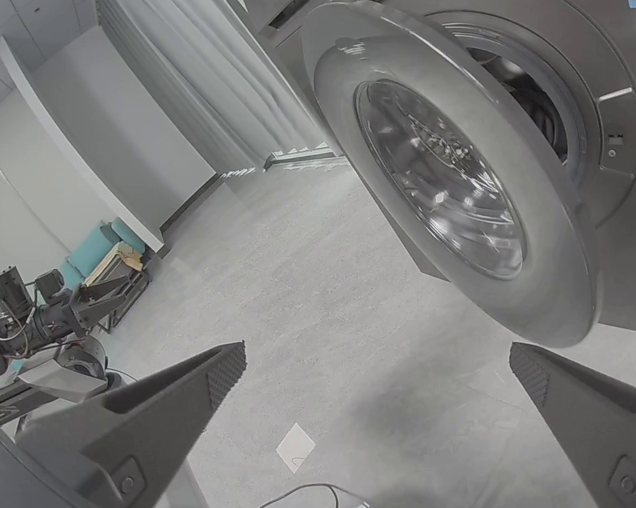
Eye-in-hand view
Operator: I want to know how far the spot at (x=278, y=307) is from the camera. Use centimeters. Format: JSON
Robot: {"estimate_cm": 117.8}
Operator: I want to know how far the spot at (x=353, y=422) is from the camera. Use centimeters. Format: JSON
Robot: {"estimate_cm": 67.4}
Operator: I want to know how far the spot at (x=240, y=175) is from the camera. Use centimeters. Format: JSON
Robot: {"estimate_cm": 332.0}
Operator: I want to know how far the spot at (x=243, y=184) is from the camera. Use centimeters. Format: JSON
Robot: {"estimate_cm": 299.0}
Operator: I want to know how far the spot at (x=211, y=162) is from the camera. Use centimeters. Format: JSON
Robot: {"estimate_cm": 377.2}
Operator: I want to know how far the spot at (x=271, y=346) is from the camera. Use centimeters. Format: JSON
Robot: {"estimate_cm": 104.8}
